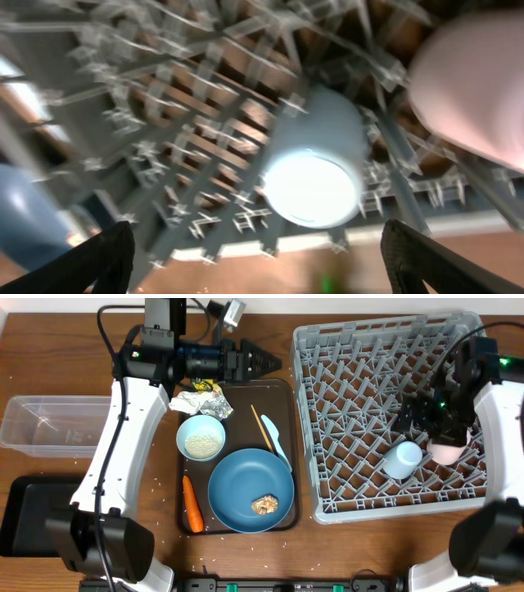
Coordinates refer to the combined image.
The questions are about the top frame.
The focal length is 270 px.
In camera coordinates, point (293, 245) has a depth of 0.275 m.
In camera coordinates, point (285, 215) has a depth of 0.161 m.
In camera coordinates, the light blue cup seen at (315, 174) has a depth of 0.145 m.
